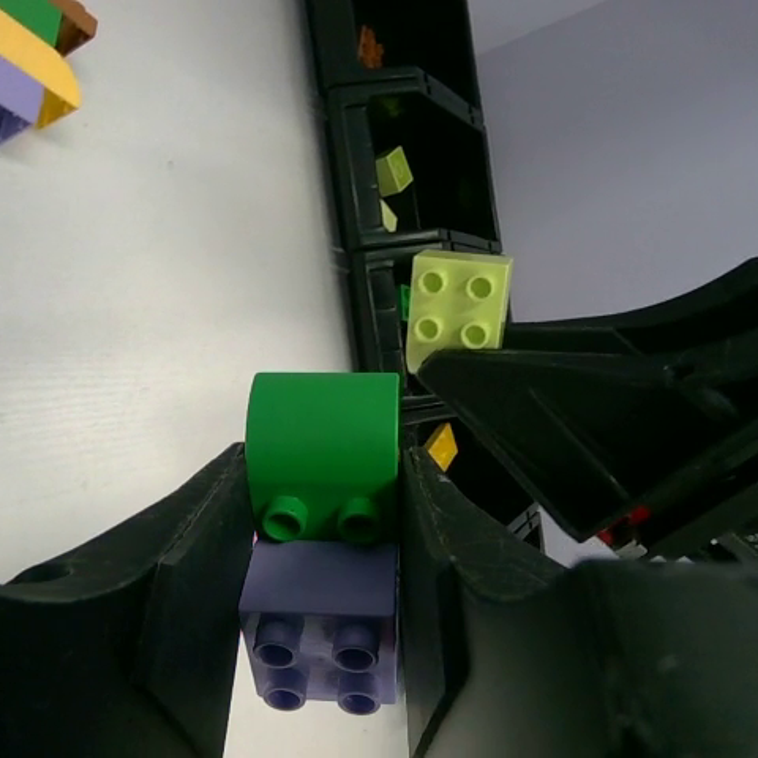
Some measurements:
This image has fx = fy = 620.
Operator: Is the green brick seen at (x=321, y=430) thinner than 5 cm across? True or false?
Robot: true
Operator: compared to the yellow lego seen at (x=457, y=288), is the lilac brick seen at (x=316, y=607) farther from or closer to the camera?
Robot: closer
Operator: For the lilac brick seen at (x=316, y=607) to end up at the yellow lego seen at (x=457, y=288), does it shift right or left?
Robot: right
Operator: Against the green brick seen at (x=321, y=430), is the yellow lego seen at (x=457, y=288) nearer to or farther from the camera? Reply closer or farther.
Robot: farther
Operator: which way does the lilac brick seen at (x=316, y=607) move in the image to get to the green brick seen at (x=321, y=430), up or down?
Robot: up
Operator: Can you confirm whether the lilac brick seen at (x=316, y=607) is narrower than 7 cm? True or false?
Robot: true
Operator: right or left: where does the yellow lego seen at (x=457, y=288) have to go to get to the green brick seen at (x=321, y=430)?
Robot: left
